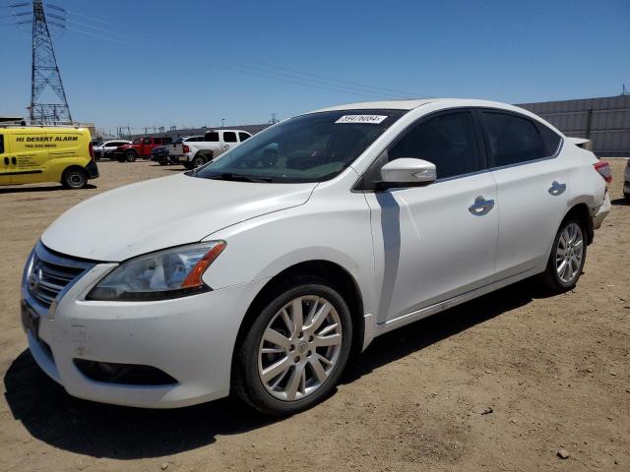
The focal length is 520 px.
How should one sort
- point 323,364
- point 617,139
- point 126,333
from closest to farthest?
point 126,333 < point 323,364 < point 617,139

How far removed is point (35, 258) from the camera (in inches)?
110

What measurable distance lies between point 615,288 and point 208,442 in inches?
160

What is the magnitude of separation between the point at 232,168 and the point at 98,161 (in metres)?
36.3

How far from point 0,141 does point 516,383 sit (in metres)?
14.8

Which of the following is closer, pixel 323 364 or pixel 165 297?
pixel 165 297

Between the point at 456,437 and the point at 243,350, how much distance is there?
1.14m

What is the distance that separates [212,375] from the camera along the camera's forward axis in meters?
2.41

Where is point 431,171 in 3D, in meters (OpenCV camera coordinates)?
(0.66, -0.36, 2.93)

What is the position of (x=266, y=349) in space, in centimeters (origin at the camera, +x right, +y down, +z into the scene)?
(-24, 57, 259)

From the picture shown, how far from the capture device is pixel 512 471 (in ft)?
7.63

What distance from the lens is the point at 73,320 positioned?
2332 millimetres

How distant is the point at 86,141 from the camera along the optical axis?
15.5 metres

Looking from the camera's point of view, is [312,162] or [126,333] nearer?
[126,333]

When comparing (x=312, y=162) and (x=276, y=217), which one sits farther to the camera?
(x=312, y=162)

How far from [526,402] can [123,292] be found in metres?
2.22

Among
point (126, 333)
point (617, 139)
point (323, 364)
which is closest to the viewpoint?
point (126, 333)

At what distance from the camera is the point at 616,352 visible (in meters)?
3.51

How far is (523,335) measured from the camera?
381 cm

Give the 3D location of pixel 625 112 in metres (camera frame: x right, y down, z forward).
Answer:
(15.62, -6.21, 26.19)

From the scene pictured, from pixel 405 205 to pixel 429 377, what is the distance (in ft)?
3.50

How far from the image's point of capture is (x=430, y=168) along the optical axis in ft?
9.61

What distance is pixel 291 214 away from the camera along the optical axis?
2.65 metres
